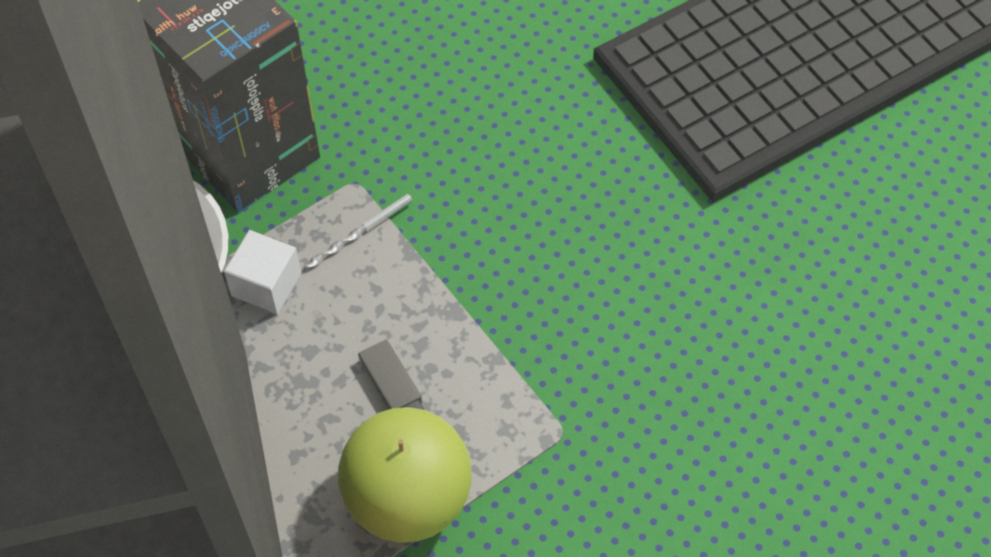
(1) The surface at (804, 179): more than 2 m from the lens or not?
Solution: No.
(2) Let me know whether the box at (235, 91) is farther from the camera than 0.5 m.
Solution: Yes.
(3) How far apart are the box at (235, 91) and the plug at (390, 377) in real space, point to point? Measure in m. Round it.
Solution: 0.18
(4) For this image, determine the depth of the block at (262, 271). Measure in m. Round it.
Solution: 0.88
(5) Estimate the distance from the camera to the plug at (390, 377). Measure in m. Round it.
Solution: 0.87
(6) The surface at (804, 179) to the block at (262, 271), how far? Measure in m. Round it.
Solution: 0.33
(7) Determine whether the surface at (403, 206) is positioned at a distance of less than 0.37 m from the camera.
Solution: No.
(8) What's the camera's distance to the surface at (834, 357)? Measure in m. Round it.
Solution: 0.89
